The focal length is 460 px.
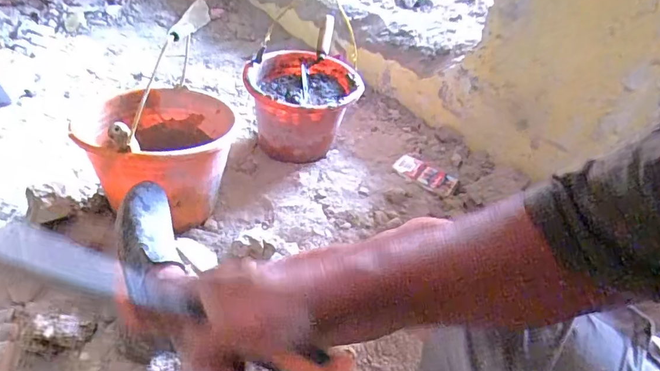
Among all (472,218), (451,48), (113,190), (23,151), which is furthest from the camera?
(451,48)

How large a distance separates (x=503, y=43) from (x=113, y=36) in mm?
1304

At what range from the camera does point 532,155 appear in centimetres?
106.9

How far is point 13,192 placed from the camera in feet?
3.006

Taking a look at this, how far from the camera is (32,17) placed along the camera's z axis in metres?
1.626

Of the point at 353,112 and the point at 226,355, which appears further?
the point at 353,112

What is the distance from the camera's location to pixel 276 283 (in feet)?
1.084

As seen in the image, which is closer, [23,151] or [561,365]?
[561,365]

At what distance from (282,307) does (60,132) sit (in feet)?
3.516

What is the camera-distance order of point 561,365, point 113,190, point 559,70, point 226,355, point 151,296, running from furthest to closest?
point 559,70 > point 113,190 > point 151,296 > point 561,365 > point 226,355

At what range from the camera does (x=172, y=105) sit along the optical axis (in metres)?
0.958

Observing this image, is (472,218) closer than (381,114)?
Yes

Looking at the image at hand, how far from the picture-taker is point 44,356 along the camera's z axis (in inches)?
25.67

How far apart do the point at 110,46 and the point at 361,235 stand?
1162 mm

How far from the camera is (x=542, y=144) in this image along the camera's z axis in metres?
1.049

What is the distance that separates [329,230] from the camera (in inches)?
37.91

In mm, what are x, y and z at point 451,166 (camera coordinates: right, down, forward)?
(289, -47, 1141)

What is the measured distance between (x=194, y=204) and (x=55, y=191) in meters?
0.291

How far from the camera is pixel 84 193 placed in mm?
958

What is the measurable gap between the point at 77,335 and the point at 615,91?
40.71 inches

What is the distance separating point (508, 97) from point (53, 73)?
50.03 inches

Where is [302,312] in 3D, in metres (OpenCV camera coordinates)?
(-0.020, 0.090, 0.335)

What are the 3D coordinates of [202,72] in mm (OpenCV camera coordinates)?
(-398, -354, 1411)
